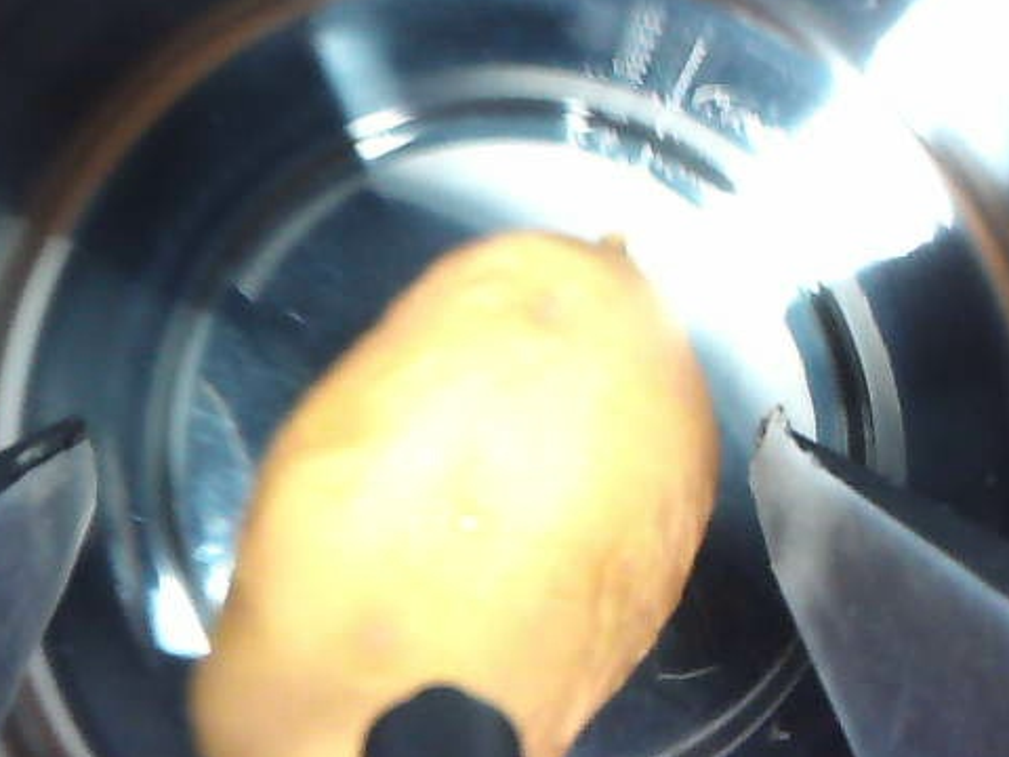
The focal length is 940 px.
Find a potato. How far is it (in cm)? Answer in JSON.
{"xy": [463, 495], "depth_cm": 11.5}
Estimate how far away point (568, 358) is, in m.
0.12
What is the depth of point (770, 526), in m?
0.11
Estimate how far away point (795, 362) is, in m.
0.18
